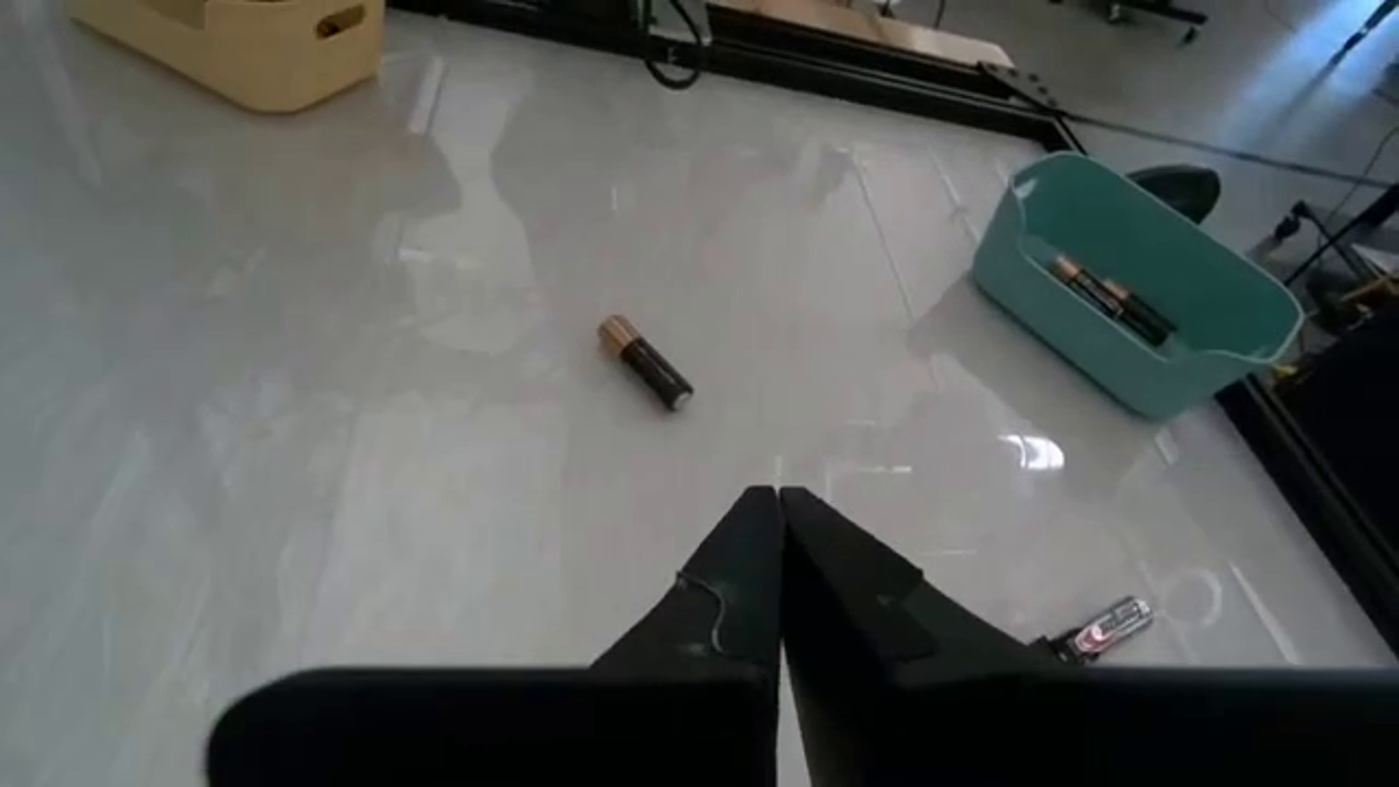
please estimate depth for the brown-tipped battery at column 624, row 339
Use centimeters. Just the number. 29.9
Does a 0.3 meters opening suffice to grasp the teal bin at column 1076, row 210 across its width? yes
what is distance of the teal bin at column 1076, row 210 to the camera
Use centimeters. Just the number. 43.1
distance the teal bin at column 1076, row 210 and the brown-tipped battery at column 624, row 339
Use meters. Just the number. 0.305
